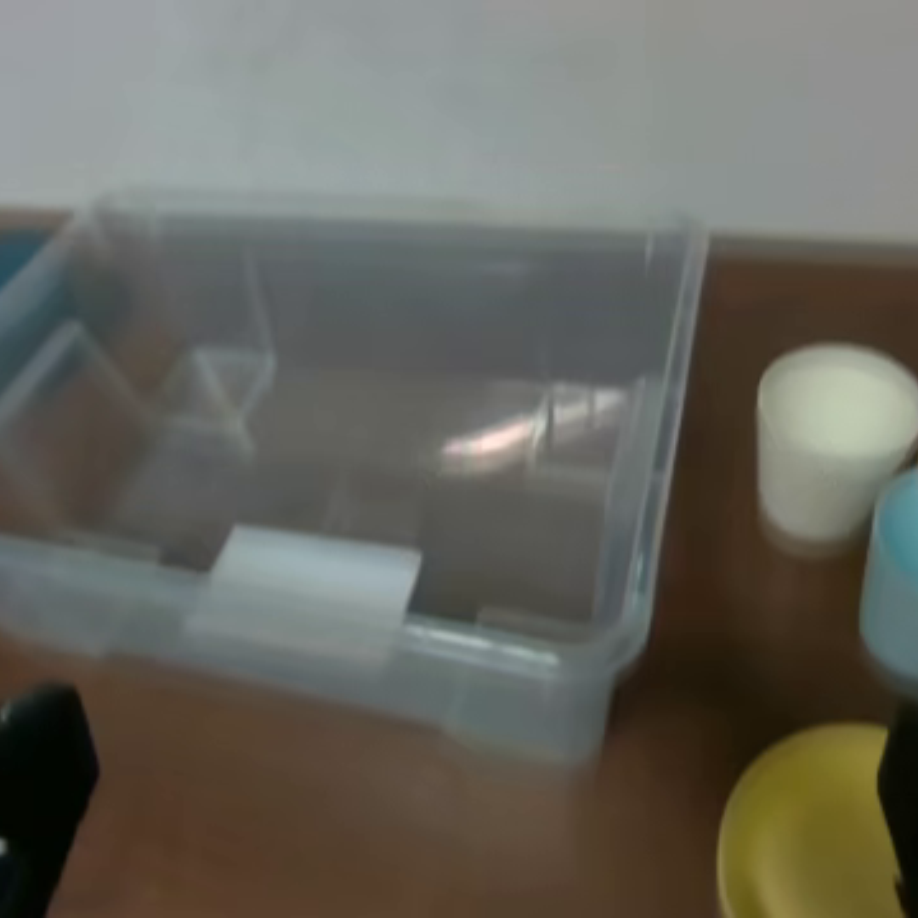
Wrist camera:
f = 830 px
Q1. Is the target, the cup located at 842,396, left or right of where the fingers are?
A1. Right.

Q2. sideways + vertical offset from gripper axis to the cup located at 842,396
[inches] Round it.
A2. 7 in to the right, 3 in down.

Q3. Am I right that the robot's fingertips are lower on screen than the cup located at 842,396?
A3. Yes.

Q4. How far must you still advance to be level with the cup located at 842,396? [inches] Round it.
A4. 13 in.

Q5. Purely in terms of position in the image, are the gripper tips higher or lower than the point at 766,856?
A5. Higher.

